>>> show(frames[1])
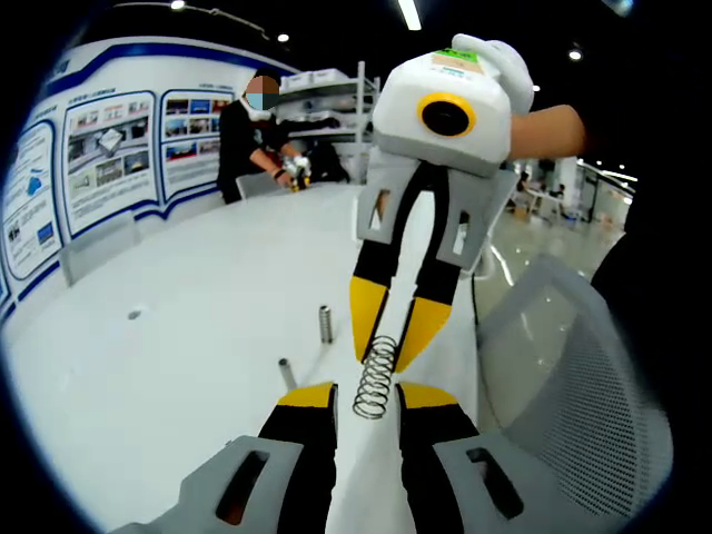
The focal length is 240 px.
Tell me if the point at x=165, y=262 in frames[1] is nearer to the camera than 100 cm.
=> yes
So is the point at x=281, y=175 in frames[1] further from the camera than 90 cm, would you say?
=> yes
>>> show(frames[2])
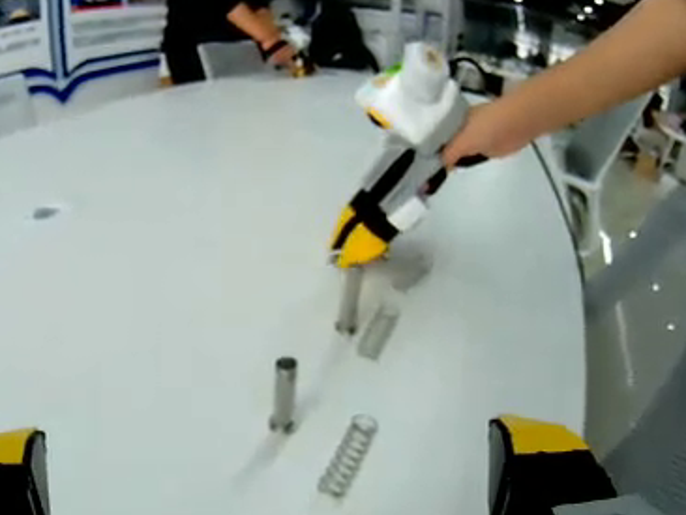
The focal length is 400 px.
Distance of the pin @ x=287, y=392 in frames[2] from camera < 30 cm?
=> yes
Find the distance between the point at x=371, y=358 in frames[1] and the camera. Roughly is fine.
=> 13 cm
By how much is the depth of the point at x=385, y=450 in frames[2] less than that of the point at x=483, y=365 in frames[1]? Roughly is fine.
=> 7 cm
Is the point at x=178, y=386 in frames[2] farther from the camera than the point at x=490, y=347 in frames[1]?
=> no
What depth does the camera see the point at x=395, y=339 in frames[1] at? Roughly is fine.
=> 32 cm
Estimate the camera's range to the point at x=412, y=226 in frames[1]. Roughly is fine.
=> 79 cm
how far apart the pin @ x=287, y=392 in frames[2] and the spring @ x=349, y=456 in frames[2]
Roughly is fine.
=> 6 cm
